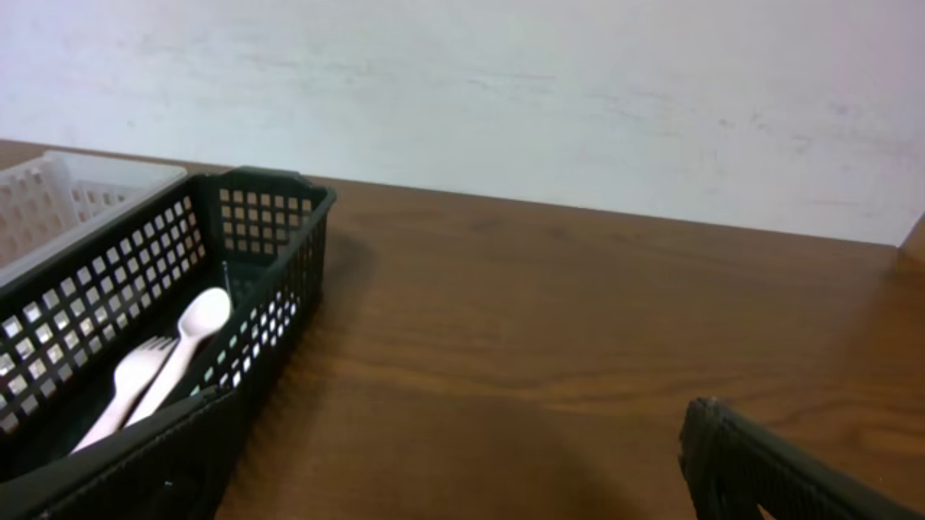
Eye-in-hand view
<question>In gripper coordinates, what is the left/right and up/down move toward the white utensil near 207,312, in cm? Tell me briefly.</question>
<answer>Move 19.4 centimetres left and 11.6 centimetres down.</answer>
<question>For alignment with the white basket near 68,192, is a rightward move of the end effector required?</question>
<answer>no</answer>
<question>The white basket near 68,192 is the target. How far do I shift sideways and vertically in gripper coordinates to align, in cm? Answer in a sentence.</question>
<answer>It's 32.1 centimetres left and 3.8 centimetres down in the gripper's frame.</answer>
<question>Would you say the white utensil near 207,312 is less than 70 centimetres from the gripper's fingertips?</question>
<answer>yes</answer>
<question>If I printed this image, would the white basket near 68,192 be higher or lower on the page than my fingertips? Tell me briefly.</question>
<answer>In the image, the white basket near 68,192 appears higher than the fingertips.</answer>
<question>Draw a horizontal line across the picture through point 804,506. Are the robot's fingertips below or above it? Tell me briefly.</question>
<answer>The robot's fingertips appear above point 804,506 in the picture.</answer>
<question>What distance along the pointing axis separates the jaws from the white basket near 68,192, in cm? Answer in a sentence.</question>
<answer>Counting only the direction the gripper points, the white basket near 68,192 is ahead of the jaw tips by 29.3 centimetres.</answer>
